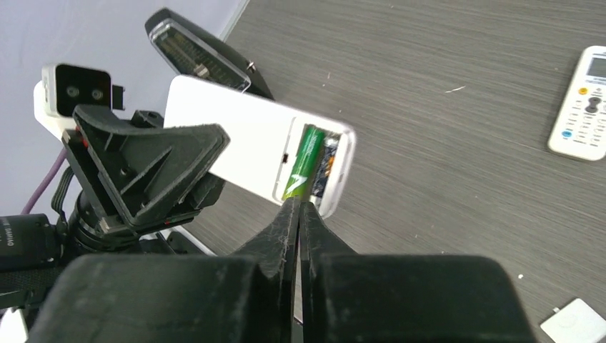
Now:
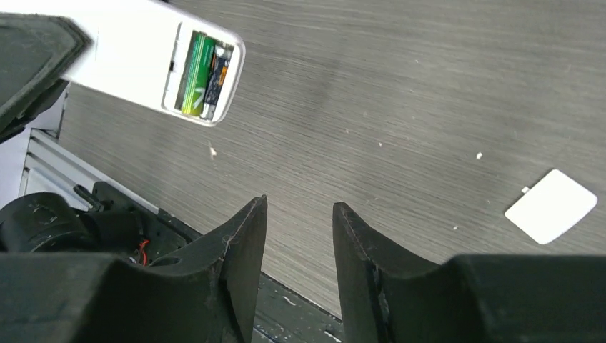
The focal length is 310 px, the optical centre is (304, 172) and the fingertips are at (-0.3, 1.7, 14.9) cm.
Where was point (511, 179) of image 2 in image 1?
[545, 299]
